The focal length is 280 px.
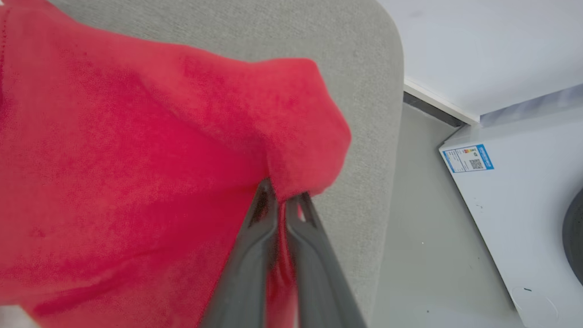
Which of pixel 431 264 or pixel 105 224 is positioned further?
pixel 431 264

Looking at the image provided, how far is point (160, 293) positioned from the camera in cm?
14.8

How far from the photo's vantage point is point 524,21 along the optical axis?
0.487 metres

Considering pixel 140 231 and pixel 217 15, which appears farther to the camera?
pixel 217 15

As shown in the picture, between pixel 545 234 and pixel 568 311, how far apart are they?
0.316 metres

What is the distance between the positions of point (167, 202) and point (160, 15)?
0.136m

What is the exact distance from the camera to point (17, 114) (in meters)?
0.141

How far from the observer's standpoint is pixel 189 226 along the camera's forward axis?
0.157 metres

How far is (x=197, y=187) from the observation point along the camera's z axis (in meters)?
0.156

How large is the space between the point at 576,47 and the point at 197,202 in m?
0.722

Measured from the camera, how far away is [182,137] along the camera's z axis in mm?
157

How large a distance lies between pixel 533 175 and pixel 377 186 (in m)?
0.764

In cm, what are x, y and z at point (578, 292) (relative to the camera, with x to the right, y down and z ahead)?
(86.0, 38.5, 82.5)

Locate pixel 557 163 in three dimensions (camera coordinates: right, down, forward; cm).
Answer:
(66.3, -0.1, 70.6)

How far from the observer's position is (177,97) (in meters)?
0.153

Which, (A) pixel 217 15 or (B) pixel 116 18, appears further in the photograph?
(A) pixel 217 15

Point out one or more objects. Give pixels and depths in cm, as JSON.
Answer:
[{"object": "white washing machine", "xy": [514, 207], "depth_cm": 85.9}]

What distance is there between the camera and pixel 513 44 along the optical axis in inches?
21.25
